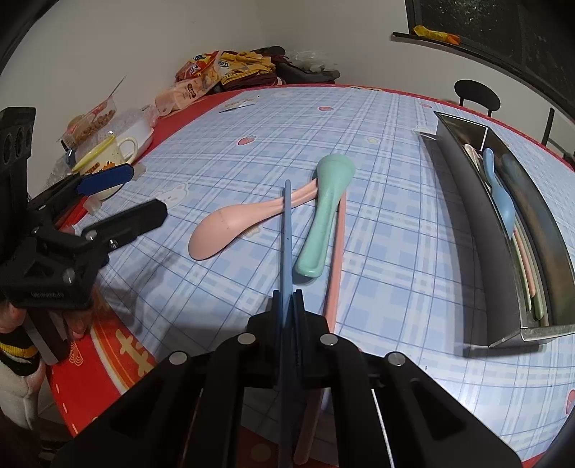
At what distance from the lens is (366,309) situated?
123 mm

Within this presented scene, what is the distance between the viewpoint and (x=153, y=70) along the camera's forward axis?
529 mm

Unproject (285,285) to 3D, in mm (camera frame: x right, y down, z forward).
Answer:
(-1, 28, 136)

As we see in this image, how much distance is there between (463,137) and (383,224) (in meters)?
0.22

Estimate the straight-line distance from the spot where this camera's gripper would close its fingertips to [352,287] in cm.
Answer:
4.2

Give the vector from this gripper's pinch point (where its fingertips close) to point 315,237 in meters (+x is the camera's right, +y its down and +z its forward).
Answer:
(0.019, -0.038, 0.022)

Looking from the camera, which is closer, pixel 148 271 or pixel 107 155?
pixel 148 271

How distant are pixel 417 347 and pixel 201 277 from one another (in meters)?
0.15

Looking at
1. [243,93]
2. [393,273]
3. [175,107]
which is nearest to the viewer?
[393,273]

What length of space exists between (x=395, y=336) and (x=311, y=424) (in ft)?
0.22

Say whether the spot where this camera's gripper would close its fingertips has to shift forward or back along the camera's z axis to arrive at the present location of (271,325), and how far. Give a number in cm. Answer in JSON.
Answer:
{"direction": "back", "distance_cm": 4.0}

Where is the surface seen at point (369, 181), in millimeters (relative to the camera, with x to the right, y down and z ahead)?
(79, -54, 194)

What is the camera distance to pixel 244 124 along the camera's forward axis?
34.8cm

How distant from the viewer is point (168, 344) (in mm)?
126

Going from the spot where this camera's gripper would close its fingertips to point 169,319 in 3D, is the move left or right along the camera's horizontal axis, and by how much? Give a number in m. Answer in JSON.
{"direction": "left", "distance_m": 0.086}

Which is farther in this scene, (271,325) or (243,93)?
(243,93)

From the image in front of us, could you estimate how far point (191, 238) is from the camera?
0.18 metres

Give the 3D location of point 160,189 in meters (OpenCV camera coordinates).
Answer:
(-0.168, -0.066, 0.257)

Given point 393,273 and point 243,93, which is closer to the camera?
point 393,273

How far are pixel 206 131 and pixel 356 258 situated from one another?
0.36 metres

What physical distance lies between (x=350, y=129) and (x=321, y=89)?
0.882ft

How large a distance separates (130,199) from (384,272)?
0.33 m

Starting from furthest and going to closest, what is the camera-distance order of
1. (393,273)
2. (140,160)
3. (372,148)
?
1. (140,160)
2. (372,148)
3. (393,273)

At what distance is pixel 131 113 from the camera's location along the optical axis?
0.33 meters

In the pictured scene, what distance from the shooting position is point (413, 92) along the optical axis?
856 millimetres

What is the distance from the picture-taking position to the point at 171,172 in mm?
283

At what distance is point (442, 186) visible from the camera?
17.7 centimetres
